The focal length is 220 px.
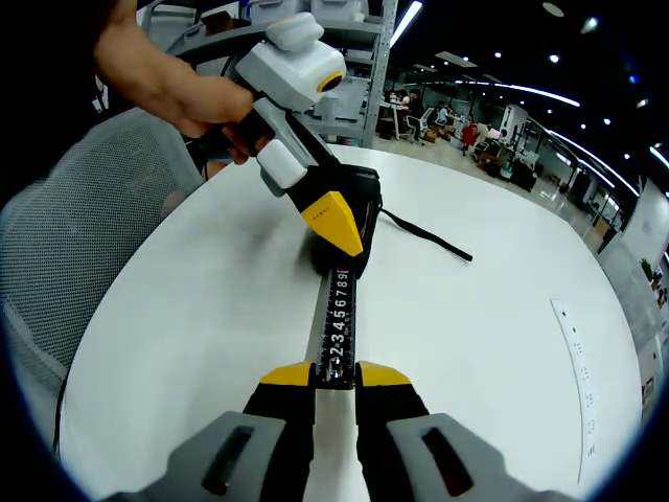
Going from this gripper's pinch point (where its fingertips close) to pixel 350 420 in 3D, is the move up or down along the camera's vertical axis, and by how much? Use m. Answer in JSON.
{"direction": "down", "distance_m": 0.044}

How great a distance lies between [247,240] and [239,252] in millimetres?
20

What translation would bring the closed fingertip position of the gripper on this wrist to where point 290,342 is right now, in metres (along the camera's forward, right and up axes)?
(0.027, -0.039, 0.000)

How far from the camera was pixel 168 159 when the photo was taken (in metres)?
0.26

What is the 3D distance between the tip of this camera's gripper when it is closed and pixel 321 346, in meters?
0.02

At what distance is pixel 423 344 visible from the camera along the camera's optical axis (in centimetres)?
16.0

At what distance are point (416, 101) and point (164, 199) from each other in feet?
16.31

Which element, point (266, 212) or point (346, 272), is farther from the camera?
point (266, 212)

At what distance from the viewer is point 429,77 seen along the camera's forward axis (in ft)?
12.66

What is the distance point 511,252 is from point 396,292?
0.784 ft

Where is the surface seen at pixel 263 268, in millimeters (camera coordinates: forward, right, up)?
(200, -69, -10)

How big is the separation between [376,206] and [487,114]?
644.6 centimetres

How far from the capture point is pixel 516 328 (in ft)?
0.57

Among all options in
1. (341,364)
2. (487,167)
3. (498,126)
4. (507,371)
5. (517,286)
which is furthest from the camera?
(498,126)

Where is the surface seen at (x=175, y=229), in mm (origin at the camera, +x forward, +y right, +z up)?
(227, -209, 37)

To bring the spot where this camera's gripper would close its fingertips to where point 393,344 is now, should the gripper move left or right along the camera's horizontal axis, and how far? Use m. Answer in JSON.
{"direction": "right", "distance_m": 0.039}

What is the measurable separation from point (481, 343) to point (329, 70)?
26.8 cm

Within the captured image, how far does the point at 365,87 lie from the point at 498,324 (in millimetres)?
1202

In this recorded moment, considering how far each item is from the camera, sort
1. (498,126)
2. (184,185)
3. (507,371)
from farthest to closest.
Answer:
1. (498,126)
2. (184,185)
3. (507,371)

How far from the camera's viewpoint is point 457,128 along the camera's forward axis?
398.9cm

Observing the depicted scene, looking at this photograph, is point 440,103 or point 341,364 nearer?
point 341,364

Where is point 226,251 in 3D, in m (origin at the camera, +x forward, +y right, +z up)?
(0.210, -0.116, 0.007)

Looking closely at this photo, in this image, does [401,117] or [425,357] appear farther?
[401,117]

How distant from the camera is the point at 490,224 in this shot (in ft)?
1.07

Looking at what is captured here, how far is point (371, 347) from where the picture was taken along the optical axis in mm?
156

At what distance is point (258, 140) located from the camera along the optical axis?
133 millimetres

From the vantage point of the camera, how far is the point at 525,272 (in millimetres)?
243
